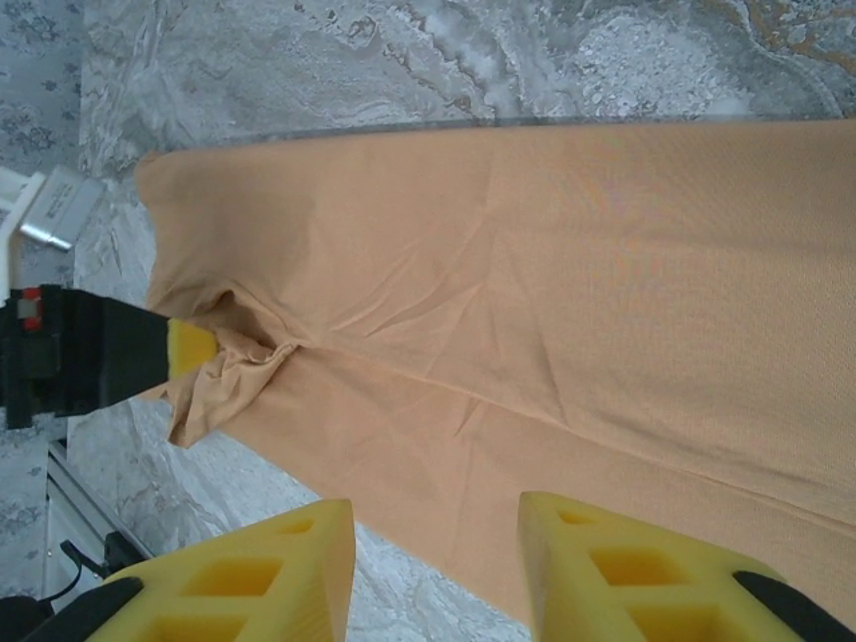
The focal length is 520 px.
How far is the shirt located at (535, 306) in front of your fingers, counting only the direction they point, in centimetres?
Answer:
About 13.5 cm
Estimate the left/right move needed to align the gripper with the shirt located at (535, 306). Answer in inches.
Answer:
Right by 1.8 in
